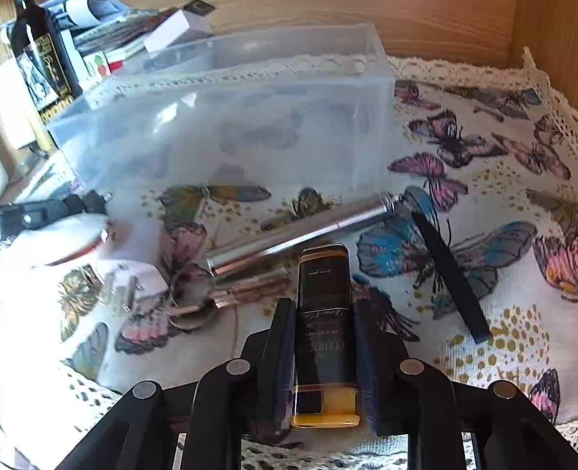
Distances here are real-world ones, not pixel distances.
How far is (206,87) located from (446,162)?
16.5cm

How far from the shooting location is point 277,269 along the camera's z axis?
15.4 cm

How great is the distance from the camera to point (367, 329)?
9.4 cm

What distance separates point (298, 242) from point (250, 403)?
0.310 ft

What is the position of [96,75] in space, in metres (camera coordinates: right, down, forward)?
(-0.281, -0.222, 0.331)

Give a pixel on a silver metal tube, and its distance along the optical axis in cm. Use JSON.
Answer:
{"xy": [299, 233], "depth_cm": 15.7}

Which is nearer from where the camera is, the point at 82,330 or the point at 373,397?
the point at 373,397

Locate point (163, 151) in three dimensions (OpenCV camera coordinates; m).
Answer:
(-0.086, -0.056, 0.192)

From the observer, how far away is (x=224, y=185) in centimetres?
20.3

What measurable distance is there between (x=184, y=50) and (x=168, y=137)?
0.17m

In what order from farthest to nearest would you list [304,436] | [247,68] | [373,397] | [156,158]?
[247,68], [156,158], [304,436], [373,397]

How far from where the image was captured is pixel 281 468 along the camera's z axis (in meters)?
0.08

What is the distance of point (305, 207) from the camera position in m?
0.18

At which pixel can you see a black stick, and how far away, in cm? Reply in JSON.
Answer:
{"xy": [448, 273], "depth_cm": 11.3}

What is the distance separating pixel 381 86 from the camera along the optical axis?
0.13 meters

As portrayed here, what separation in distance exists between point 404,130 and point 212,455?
0.795 ft

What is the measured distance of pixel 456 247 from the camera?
145 mm

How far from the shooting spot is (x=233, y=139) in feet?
0.58

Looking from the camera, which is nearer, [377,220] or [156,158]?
[377,220]
